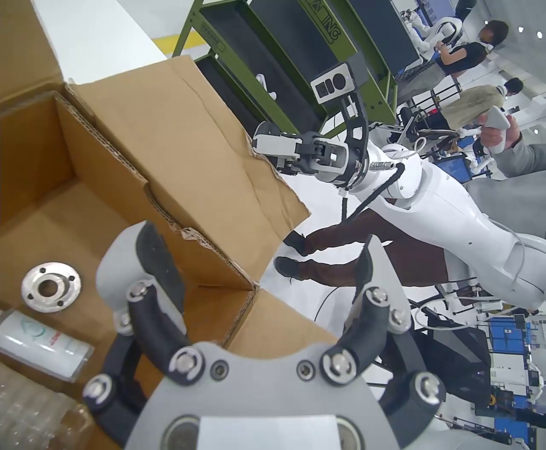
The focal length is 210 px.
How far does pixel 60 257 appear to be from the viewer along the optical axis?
0.758 feet

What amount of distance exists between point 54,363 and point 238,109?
1.28 m

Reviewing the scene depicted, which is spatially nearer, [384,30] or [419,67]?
[384,30]

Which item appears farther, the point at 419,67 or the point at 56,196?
the point at 419,67

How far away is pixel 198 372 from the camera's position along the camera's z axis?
0.06m

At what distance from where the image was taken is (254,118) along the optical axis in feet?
4.04

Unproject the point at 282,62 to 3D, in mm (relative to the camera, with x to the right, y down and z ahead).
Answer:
(81, -816, 983)

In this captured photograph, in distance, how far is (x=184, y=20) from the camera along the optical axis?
121.9 centimetres

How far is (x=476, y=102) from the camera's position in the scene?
2.43 metres

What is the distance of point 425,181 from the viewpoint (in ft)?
1.07

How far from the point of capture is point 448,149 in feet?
9.28

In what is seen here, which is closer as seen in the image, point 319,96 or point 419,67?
point 319,96

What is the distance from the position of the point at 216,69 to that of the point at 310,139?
1.23 meters

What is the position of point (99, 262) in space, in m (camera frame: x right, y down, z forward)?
(-0.214, 0.046, 0.254)

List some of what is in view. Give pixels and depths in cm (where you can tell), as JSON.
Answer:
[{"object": "white canister", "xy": [42, 348]}, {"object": "round metal flange", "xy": [51, 287], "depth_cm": 21.2}]

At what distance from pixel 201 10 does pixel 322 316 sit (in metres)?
1.67

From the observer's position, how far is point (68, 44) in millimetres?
271

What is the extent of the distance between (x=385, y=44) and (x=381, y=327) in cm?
125.2
